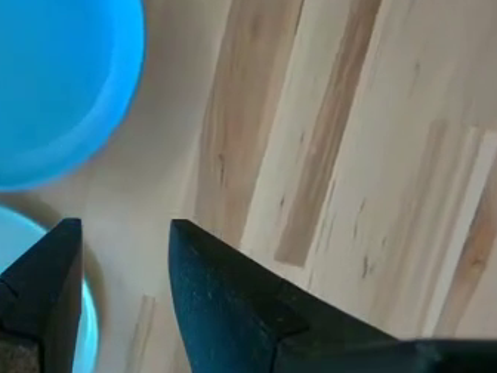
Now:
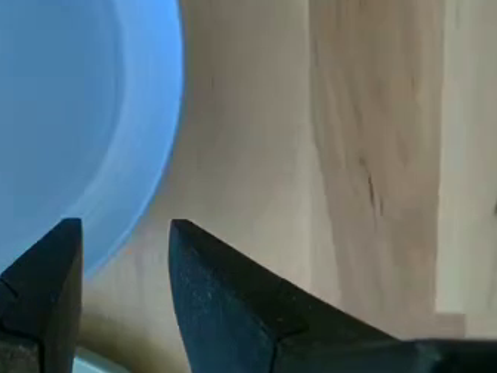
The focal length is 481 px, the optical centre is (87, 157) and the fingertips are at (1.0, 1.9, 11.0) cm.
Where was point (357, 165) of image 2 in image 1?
[218, 160]
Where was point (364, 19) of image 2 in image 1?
[242, 84]
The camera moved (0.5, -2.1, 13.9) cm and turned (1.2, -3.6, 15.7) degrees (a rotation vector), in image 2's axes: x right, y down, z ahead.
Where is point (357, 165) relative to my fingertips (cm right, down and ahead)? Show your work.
Match in image 1: (218, 160)
Lens distortion: small
Without the rotation = (218, 160) rotated by (-1.2, 3.6, -15.7) degrees = (248, 130)
Shift in x = 248 - 357 = -109 px
Pixels from centre = 248 - 87 = 161 px
Depth = (focal length * move right - pixels from centre * move ahead) / shift = (481 * 0.5 - 161 * 13.9) / (-109) = (240.5 - 2237.9) / (-109) = -1997.4 / (-109) = 18.3 cm
Right of the camera = (x - centre x) * depth / focal length = (357 - 87) * 18.3 / 481 = 10.3 cm
Down from the camera = (y - centre y) * depth / focal length = (165 - 157) * 18.3 / 481 = 0.3 cm
From the fingertips = (right, down, depth) - fingertips = (10.3, 0.3, 18.3) - (1.0, 1.9, 11.0) = (9.3, -1.6, 7.3) cm
Between the fingers? no
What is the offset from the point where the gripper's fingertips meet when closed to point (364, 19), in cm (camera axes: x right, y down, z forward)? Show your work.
Match in image 1: (242, 84)
Lens distortion: small
Without the rotation = (242, 84) rotated by (-1.2, 3.6, -15.7) degrees = (250, 49)
Shift in x = 250 - 364 = -114 px
Pixels from centre = 250 - 87 = 163 px
Depth = (focal length * move right - pixels from centre * move ahead) / shift = (481 * 0.5 - 163 * 13.9) / (-114) = (240.5 - 2265.7) / (-114) = -2025.2 / (-114) = 17.8 cm
Right of the camera: about 10.4 cm
Down from the camera: about -5.2 cm
From the fingertips = (right, down, depth) - fingertips = (10.4, -5.2, 17.8) - (1.0, 1.9, 11.0) = (9.4, -7.1, 6.8) cm
Between the fingers? no
